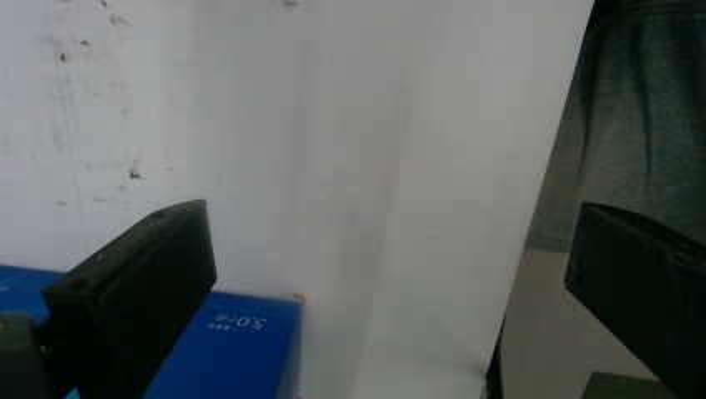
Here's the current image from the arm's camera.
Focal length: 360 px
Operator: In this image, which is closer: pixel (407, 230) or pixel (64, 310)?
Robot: Pixel (64, 310)
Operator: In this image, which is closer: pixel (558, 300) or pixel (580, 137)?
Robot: Pixel (580, 137)
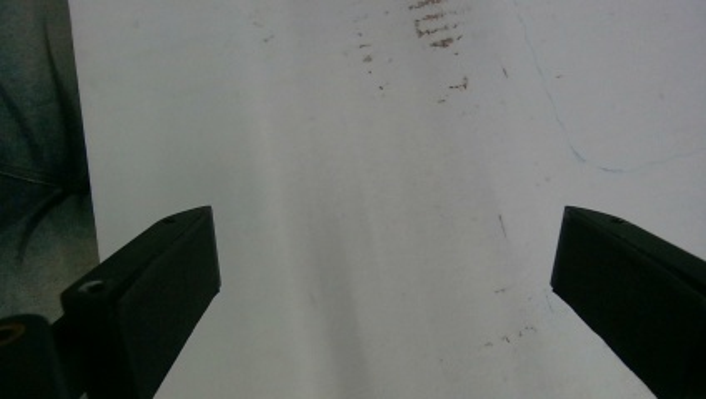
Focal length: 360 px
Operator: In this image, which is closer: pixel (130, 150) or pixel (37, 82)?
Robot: Pixel (130, 150)
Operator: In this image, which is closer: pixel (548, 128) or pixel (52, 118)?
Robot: Pixel (548, 128)
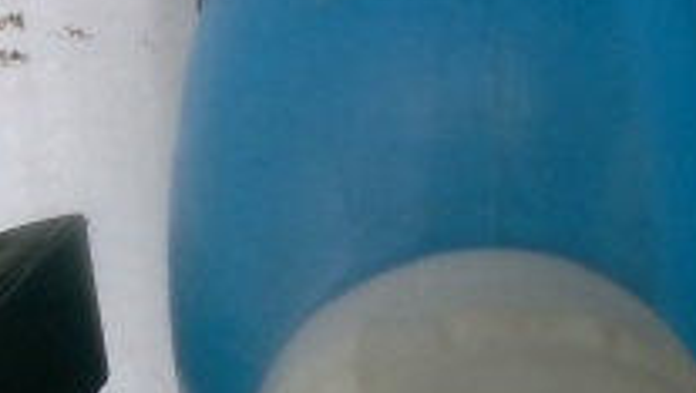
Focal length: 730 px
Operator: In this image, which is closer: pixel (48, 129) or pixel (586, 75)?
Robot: Pixel (586, 75)
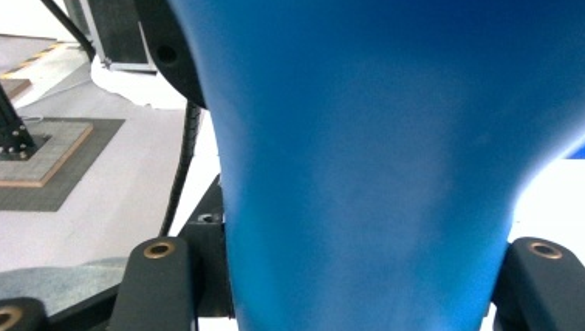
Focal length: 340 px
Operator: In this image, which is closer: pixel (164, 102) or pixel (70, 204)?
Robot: Pixel (70, 204)
